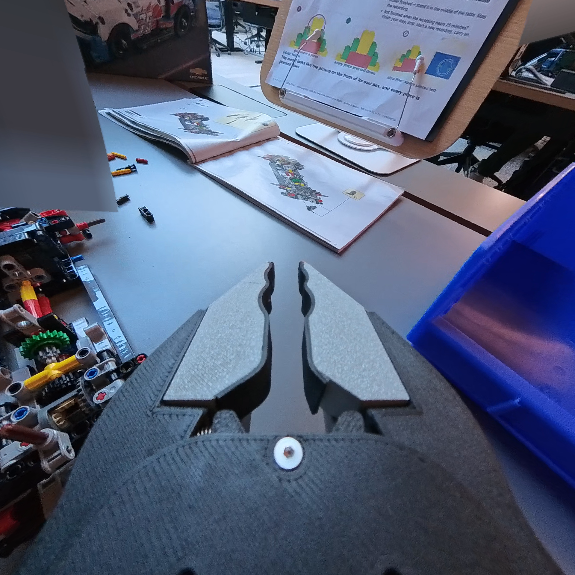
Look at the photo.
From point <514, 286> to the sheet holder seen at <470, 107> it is 227 mm.
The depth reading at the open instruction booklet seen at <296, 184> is 352 mm.
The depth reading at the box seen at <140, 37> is 562 mm.
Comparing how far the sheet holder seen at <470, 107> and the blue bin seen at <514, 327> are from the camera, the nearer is the blue bin.
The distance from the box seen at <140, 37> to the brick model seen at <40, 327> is 759 mm.
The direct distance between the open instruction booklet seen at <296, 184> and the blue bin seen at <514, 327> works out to 303 mm.
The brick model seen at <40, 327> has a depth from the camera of 148 mm.
